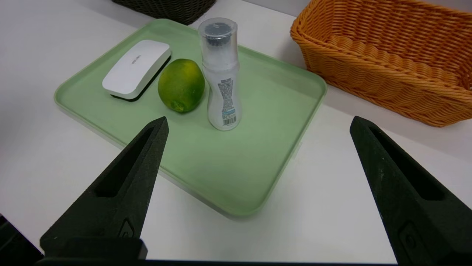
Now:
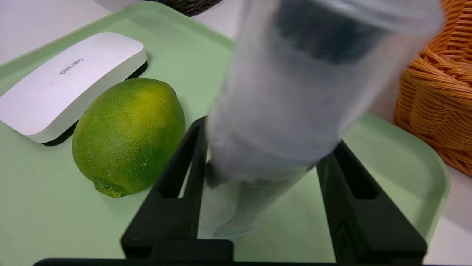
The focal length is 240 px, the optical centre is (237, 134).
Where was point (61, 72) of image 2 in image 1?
[132, 63]
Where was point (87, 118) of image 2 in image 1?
[167, 75]
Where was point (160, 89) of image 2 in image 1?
[192, 62]
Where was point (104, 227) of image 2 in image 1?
[175, 128]
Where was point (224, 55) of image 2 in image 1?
hidden
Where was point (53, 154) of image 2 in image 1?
[136, 104]
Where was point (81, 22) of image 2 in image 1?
[118, 36]
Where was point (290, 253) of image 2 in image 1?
[260, 125]
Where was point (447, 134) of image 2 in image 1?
[322, 67]
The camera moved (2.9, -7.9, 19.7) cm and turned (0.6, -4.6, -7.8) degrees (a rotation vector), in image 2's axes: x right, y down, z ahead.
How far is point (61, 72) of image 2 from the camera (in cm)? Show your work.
In image 1: (132, 63)
Lens distortion: small
Corrected for the turn = (132, 63) rotated by (-0.6, 4.6, 7.8) degrees = (164, 56)
Parallax in x = 164 − 61 = 103 px
Pixels from centre = 164 − 237 = -73 px
Depth = (focal length × move right − pixels from centre × move ahead) / parallax = (240 × 2.9 − (-73) × 19.7) / 103 = (696 − (-1438.1)) / 103 = 2134.1 / 103 = 20.7 cm
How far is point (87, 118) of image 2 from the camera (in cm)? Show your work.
In image 1: (167, 75)
Lens distortion: small
Corrected for the turn = (167, 75) rotated by (-0.6, 4.6, 7.8) degrees = (196, 71)
Parallax in x = 196 − 87 = 109 px
Pixels from centre = 196 − 237 = -41 px
Depth = (focal length × move right − pixels from centre × move ahead) / parallax = (240 × 2.9 − (-41) × 19.7) / 109 = (696 − (-807.7)) / 109 = 1503.7 / 109 = 13.8 cm
